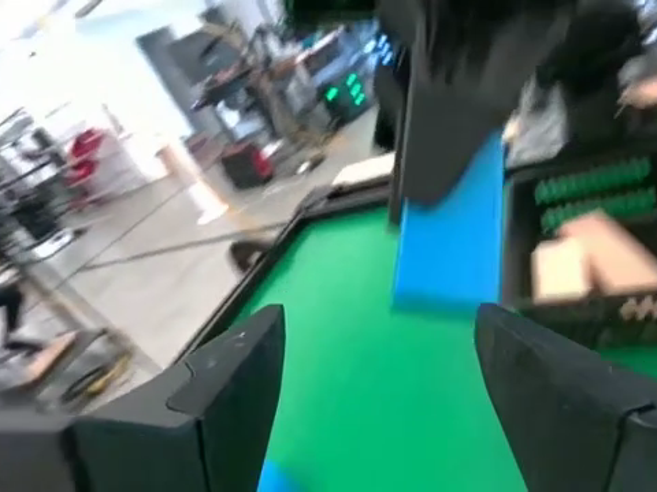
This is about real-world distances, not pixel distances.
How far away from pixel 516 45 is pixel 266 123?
508.4cm

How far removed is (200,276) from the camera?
328.4 centimetres

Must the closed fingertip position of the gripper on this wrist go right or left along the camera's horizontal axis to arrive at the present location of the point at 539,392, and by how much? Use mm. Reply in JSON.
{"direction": "right", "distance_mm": 24}

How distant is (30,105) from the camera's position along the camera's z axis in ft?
15.609

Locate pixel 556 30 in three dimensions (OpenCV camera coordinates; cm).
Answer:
(6.9, -6.5, 13.2)

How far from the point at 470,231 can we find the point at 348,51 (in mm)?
5220

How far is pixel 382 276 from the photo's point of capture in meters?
0.421

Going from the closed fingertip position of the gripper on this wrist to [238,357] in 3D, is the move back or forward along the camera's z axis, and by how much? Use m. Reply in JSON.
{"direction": "back", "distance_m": 0.035}

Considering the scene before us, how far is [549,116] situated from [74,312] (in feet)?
11.811

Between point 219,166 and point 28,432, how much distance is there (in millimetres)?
5194

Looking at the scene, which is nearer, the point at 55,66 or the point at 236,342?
the point at 236,342

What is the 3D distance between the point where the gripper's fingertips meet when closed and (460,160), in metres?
0.057

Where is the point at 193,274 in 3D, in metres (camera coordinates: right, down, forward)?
(-1.028, 0.215, 3.413)

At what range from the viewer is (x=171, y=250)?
13.578 ft

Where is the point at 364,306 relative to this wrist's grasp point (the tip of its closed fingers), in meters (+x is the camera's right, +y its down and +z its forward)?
(0.019, 0.034, 0.285)

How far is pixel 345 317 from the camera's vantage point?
39.3 centimetres

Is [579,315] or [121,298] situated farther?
[121,298]

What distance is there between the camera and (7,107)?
4.700m

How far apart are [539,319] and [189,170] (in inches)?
184.64

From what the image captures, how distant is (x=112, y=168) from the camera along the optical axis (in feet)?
17.425

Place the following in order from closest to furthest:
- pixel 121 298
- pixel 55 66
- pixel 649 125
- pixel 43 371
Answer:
pixel 649 125, pixel 43 371, pixel 121 298, pixel 55 66

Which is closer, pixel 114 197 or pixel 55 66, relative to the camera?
pixel 55 66

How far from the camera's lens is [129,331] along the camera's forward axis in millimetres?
3047

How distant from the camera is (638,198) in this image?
313mm

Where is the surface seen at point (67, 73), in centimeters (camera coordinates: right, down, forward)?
(-276.8, -183.8, 476.8)

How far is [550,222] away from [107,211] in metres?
6.125

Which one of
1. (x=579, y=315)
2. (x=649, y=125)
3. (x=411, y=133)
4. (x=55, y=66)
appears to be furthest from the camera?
(x=55, y=66)
